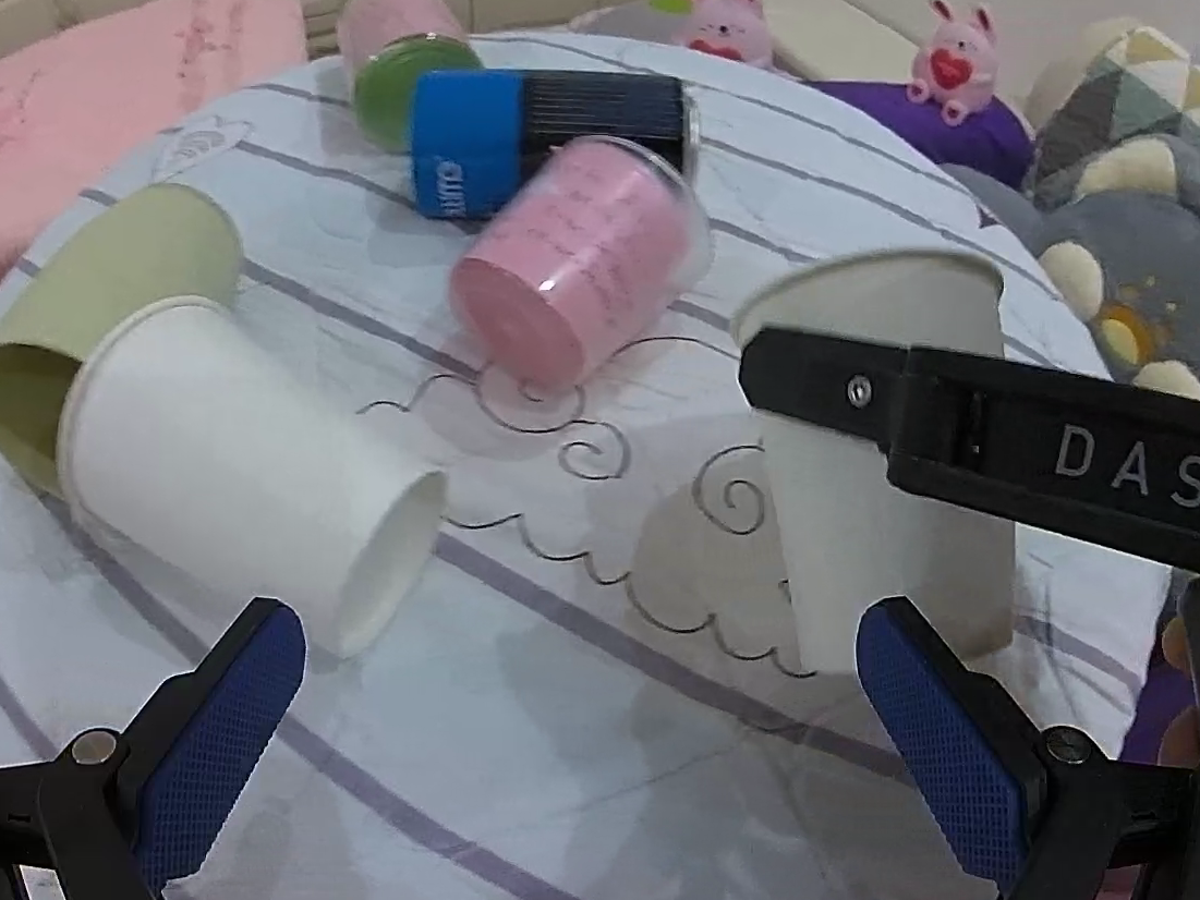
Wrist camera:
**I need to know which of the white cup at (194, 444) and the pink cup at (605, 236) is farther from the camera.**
the pink cup

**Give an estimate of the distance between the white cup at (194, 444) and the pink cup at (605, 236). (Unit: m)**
0.128 metres

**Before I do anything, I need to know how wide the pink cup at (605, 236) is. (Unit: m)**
0.057 metres

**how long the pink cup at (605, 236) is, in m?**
0.085 metres

